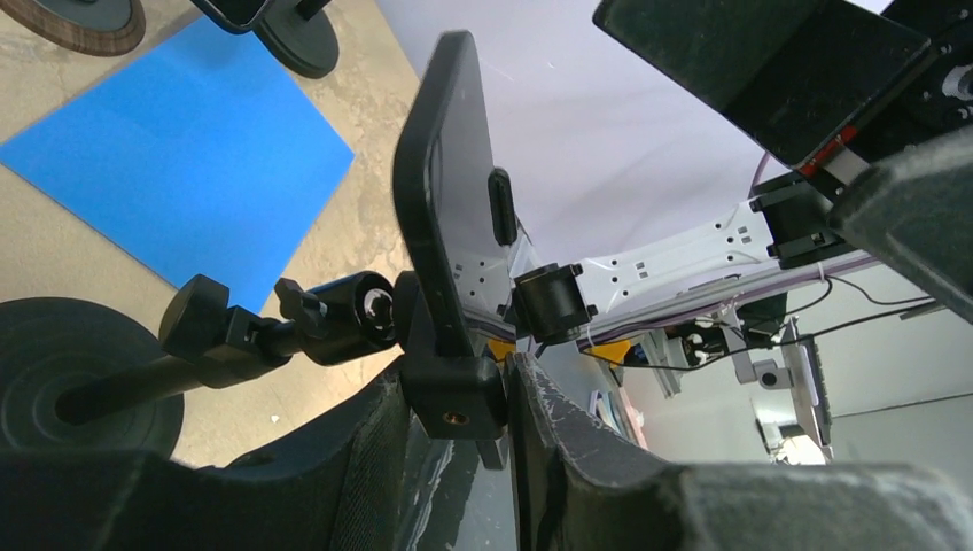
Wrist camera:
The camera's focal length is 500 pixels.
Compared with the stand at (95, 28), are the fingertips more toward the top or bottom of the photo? bottom
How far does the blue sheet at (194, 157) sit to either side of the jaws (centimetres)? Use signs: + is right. -20
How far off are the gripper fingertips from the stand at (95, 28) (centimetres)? 34
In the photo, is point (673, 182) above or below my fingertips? above
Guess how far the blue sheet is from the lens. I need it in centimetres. 34
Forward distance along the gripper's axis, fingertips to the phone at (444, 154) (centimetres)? 1
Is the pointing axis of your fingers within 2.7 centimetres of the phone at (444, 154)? no
